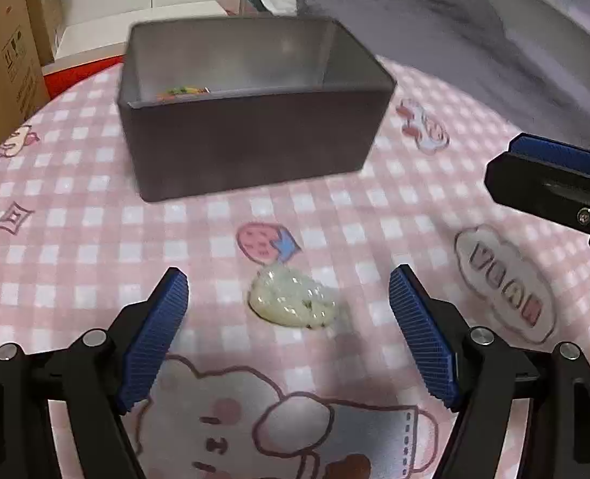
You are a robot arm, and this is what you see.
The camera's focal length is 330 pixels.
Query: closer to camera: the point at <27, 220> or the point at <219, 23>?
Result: The point at <27, 220> is the nearer one.
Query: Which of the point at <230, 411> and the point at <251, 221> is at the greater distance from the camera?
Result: It's the point at <251, 221>.
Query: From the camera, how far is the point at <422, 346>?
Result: Maybe 9.1 cm.
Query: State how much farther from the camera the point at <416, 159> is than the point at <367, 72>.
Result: About 5.0 cm further away.
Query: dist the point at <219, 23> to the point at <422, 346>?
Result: Just about 20.8 cm.
